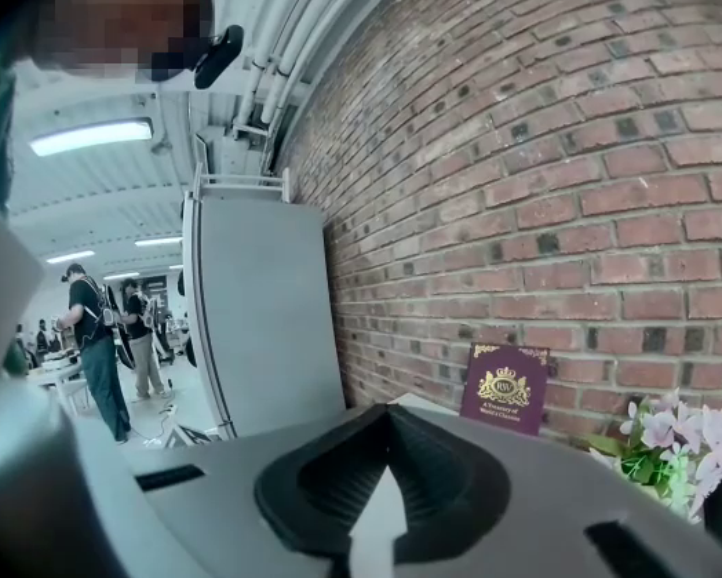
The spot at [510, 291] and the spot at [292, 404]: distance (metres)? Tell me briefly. Measured point to point, the spot at [510, 291] and the spot at [292, 404] are 0.860 metres apart.
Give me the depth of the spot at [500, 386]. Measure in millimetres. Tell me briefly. Relative to the camera, the spot at [500, 386] sits at a depth of 301 millimetres.
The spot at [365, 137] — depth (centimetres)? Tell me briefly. The depth of the spot at [365, 137] is 70.4 centimetres.
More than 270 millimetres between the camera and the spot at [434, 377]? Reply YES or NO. YES
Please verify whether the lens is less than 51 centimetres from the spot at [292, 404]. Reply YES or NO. NO
